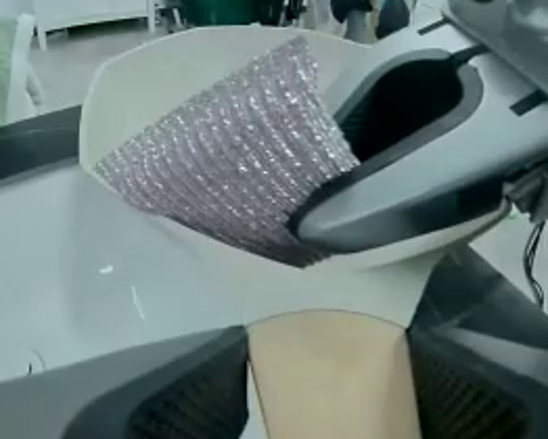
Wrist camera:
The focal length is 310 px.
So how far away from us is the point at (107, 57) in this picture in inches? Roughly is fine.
82
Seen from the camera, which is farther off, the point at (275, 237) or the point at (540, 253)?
point at (540, 253)
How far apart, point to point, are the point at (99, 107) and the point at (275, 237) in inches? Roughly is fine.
6
